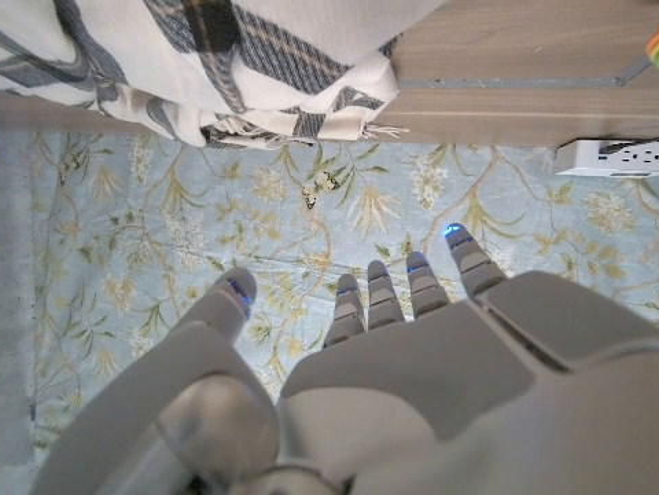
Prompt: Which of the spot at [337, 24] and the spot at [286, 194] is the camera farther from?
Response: spot at [286, 194]

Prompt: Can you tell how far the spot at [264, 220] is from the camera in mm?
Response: 711

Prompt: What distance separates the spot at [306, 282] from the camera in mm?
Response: 692

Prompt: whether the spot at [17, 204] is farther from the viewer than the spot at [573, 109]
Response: Yes.

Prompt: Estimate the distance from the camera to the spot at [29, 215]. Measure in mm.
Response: 903

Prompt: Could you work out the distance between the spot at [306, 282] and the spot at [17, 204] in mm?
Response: 845

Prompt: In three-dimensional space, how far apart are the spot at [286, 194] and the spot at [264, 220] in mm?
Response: 76

